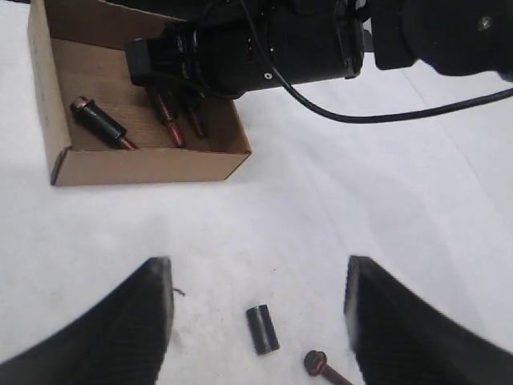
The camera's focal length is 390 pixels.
Is the loose bolt or the white counter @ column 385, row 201 the nearer one? Use a full sentence.
For the loose bolt versus the white counter, closer to the camera is the loose bolt.
gripper aperture needed for the loose sleeve? Use a full sentence.
The width across the loose sleeve works out to 0.7 inches.
Quick one: depth of the loose sleeve? Use a full sentence.
The distance between the lens and the loose sleeve is 11.6 inches.
